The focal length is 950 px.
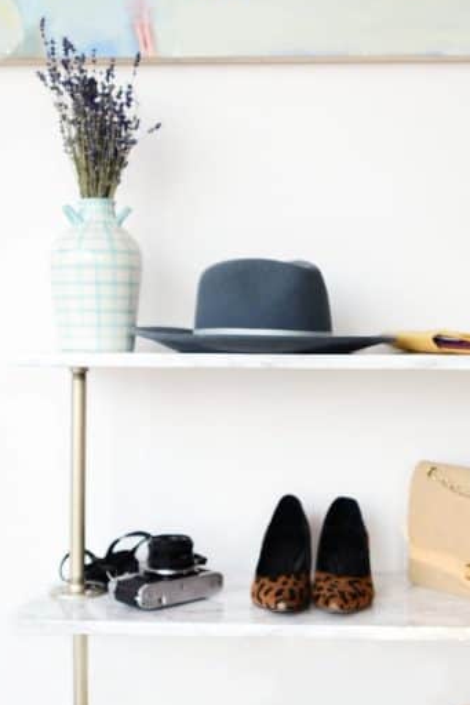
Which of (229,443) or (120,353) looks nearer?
(120,353)

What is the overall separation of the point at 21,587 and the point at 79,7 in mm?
1142

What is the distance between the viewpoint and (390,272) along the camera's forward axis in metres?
1.84

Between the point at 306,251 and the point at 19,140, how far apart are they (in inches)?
24.1

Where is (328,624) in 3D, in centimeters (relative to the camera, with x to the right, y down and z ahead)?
(15, 44, 151)

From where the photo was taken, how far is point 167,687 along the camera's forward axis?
188 centimetres

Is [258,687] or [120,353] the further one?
[258,687]

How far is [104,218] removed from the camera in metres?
1.67

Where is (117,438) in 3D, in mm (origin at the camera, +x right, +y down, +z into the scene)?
(-231, 171, 1908)

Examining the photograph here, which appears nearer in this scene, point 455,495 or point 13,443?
point 455,495

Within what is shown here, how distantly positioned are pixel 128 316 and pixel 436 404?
628mm

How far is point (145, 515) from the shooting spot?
1.90m

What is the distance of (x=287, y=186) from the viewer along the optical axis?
187 cm

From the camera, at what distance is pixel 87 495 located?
1930 millimetres

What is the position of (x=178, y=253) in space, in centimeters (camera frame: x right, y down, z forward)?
(-11, -20, 189)

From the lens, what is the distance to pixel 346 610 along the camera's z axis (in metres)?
1.56

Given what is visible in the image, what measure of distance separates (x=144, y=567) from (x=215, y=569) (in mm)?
162

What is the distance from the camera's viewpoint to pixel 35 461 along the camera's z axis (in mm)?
1937

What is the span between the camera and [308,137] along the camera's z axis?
73.6 inches

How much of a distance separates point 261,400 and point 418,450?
326 mm

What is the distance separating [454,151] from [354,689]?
1078 mm
